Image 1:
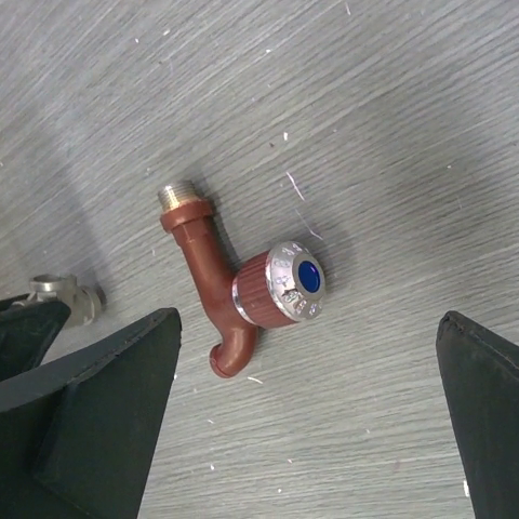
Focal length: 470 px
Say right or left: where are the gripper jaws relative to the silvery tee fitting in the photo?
right
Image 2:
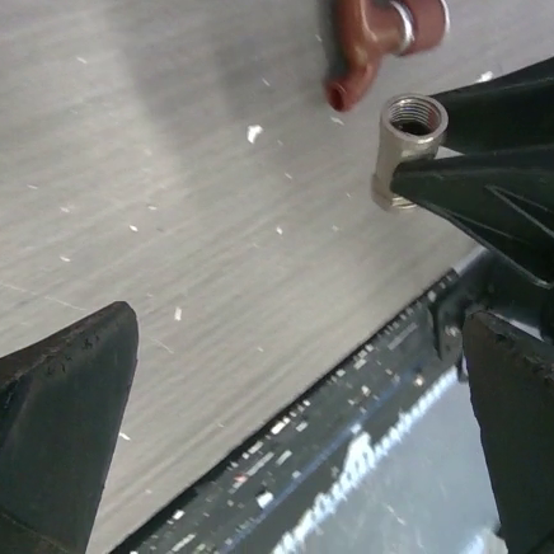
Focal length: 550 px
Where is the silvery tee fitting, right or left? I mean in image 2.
right
